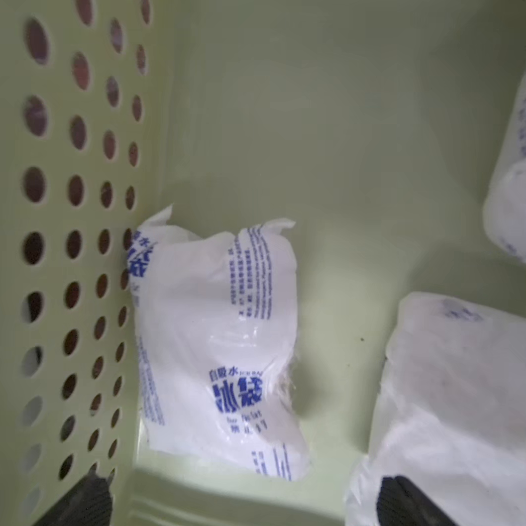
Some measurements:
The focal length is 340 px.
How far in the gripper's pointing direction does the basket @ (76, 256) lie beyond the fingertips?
36mm.
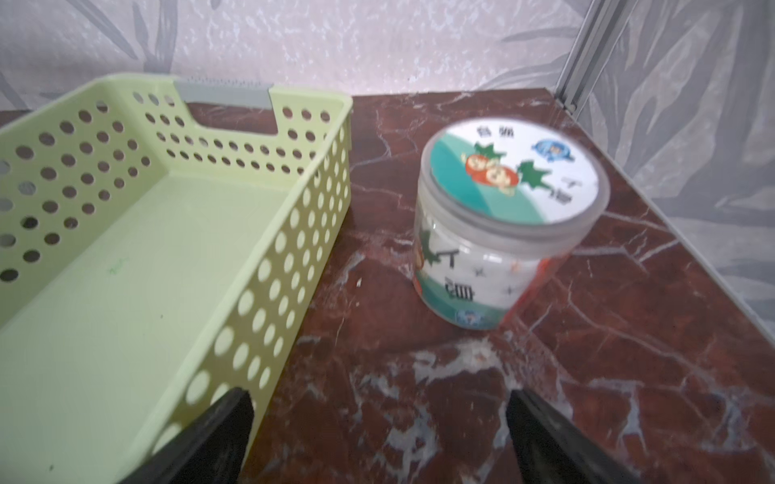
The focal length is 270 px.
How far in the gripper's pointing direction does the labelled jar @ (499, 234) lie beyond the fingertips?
39mm.
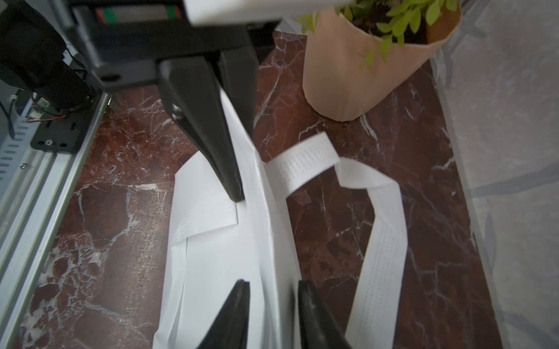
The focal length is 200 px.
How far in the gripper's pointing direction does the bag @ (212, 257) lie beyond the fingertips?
57mm.
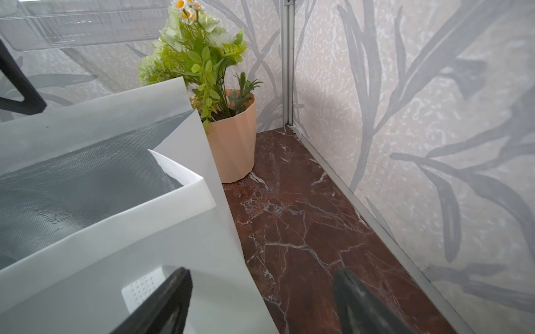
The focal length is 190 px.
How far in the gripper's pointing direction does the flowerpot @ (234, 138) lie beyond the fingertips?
343mm.
